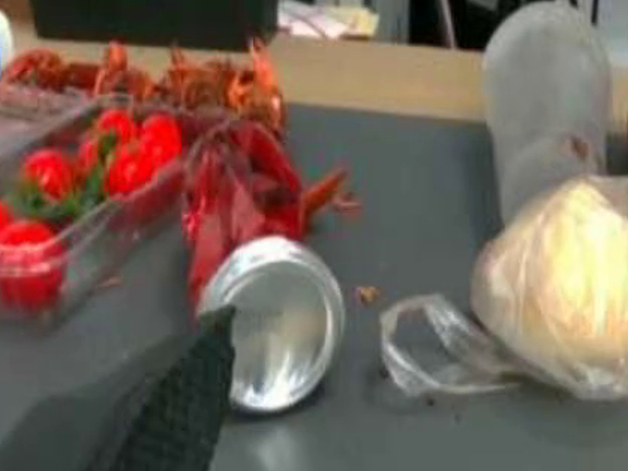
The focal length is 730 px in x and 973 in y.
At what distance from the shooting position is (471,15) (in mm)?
2777

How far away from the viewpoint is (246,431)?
0.948ft

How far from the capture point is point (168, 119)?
0.501m

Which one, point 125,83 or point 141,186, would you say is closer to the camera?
point 141,186

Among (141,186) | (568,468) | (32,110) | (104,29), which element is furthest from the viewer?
(104,29)

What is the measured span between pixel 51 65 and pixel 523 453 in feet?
1.473

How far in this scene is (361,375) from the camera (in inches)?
12.37

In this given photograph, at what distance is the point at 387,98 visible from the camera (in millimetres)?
667

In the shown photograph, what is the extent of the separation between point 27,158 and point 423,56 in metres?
0.448

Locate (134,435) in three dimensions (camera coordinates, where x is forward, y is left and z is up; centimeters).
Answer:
(9.2, 2.1, -1.8)

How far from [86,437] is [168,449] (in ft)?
0.044

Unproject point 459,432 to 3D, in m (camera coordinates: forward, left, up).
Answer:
(0.279, -0.057, -0.058)

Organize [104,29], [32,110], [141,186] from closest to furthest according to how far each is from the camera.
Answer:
[141,186]
[32,110]
[104,29]

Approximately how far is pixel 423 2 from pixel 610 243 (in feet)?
8.725

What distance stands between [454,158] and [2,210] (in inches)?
11.48

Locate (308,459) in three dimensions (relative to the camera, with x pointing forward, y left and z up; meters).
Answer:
(0.274, 0.001, -0.063)

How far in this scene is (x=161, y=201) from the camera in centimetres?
43.8

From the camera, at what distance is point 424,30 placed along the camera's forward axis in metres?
2.873

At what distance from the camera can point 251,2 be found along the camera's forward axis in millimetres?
791

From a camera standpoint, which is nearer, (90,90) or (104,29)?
(90,90)

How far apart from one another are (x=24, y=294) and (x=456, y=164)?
28.9 cm

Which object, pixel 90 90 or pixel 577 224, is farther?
pixel 90 90

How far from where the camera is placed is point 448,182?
49.5cm
